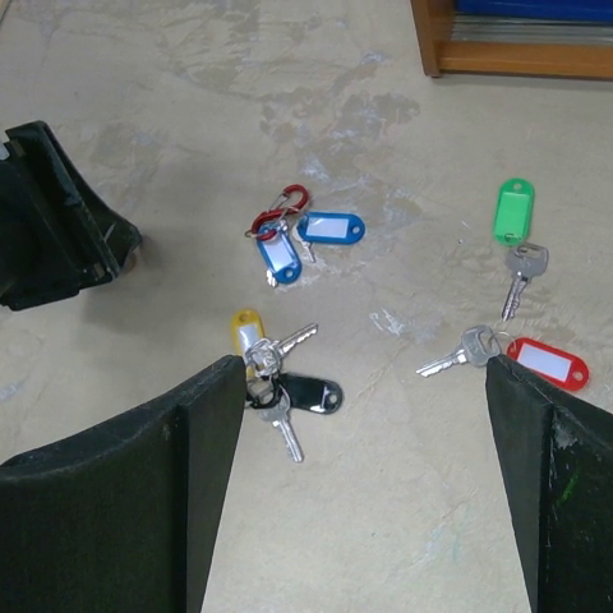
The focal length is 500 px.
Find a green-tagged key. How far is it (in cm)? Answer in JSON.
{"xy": [515, 203], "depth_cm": 33.0}
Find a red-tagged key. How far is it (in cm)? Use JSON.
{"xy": [560, 367], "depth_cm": 29.7}
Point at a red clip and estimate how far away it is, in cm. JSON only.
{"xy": [279, 210], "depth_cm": 36.6}
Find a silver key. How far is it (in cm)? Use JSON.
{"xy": [478, 345], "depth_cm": 31.5}
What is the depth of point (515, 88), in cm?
35.4
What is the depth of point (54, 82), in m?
0.47
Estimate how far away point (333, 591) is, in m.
0.30
